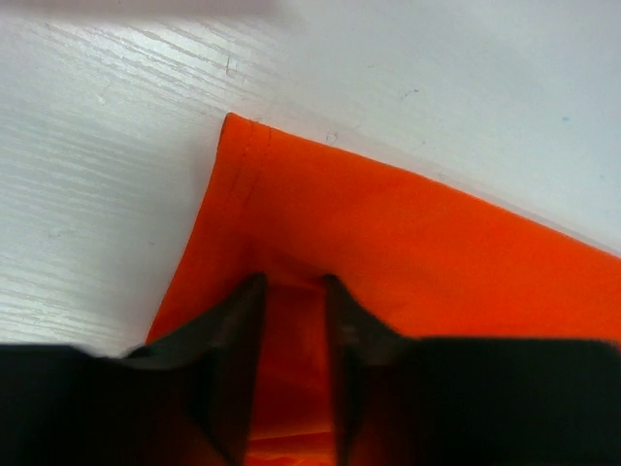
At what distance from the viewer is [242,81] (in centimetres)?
13.1

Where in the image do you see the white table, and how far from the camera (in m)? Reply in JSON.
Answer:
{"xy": [97, 194], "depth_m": 0.125}

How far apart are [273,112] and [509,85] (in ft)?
0.358

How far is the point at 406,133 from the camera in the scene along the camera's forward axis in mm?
156

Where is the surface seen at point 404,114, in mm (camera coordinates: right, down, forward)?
(40, -51, 154)

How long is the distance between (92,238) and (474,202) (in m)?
0.156

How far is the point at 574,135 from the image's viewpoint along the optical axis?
0.612ft

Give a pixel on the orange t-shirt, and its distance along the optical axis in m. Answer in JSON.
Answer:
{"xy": [408, 243], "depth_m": 0.163}

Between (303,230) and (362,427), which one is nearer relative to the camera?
(362,427)

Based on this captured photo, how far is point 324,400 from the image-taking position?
16.7 cm

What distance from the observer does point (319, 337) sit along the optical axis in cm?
16.2

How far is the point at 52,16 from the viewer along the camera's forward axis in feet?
0.360

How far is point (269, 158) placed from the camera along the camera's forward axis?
137 mm

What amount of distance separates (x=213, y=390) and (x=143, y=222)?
0.240ft

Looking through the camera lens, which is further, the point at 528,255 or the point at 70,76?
the point at 528,255

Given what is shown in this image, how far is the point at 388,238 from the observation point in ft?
0.523

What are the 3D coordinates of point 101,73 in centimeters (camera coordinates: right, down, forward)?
(-6.4, -5.2, 11.7)

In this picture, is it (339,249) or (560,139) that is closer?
(339,249)

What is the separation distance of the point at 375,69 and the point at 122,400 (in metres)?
0.139
